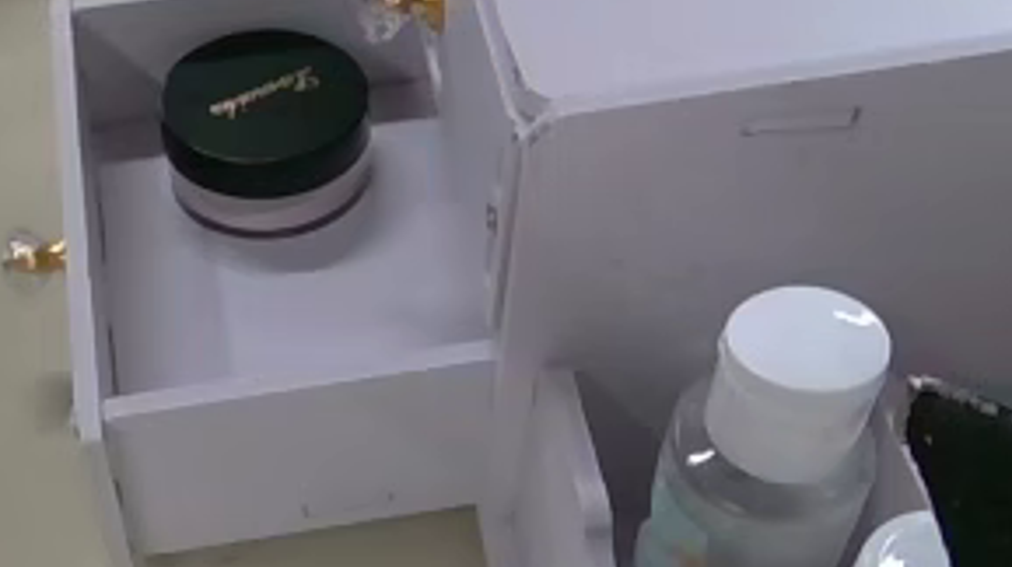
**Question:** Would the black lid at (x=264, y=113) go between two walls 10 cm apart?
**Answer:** yes

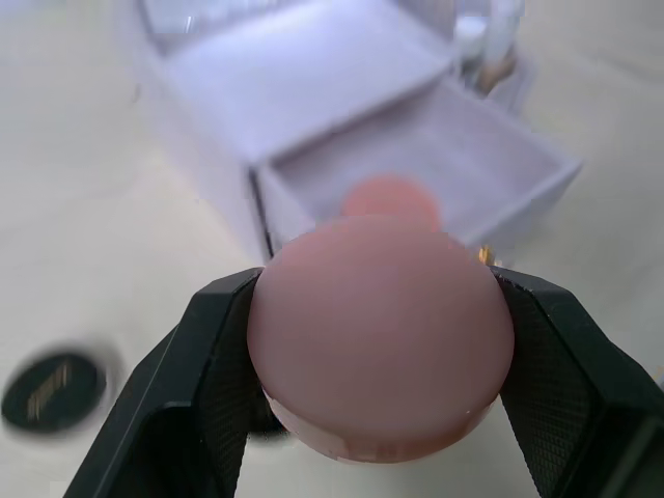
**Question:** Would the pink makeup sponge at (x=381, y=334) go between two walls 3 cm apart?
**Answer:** no

